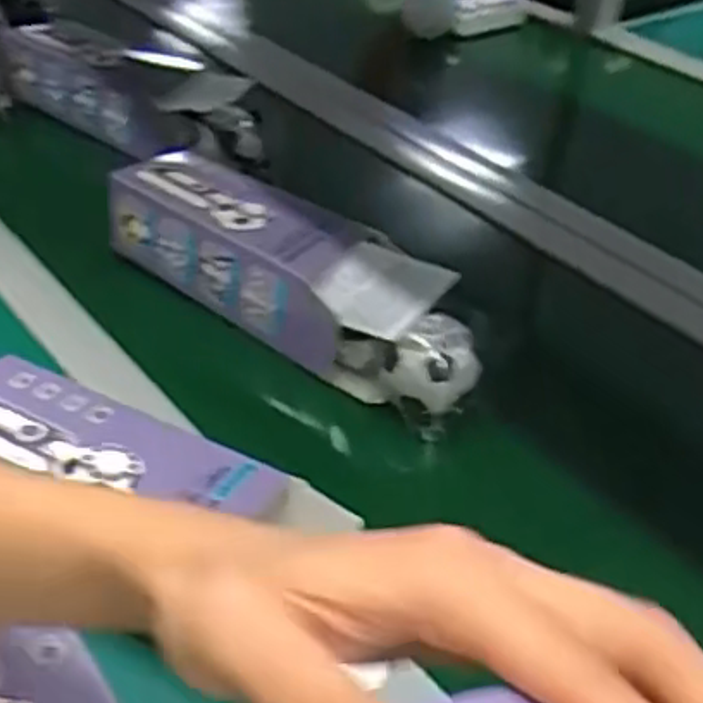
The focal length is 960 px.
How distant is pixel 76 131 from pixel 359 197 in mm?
285

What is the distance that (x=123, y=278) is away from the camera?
0.750 m

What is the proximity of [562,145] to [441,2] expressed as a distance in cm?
23.0

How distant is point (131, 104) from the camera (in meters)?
0.898

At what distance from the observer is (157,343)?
709 mm

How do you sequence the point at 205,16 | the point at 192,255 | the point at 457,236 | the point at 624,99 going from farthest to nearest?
the point at 205,16 > the point at 624,99 > the point at 457,236 > the point at 192,255

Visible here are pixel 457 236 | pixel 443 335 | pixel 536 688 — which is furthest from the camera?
pixel 457 236

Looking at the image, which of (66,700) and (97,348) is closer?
(66,700)

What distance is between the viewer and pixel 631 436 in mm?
728

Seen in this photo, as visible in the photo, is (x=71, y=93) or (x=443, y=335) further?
(x=71, y=93)

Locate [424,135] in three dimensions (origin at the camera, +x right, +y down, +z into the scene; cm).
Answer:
(7.5, -22.1, 101.1)

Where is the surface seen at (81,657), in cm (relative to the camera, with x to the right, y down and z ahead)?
(-11.1, 12.5, 38.3)

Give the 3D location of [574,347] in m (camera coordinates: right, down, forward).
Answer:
(0.171, -0.003, 0.751)

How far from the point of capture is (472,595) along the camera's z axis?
222 mm

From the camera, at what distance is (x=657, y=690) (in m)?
0.220

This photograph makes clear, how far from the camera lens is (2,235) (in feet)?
2.560

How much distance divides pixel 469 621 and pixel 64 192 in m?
0.752

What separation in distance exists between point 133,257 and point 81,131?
0.825 feet

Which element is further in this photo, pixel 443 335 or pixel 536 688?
pixel 443 335

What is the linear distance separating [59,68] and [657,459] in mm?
623

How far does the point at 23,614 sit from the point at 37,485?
1.75 inches

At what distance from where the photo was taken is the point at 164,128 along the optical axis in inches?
34.37

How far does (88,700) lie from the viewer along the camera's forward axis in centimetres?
36.7
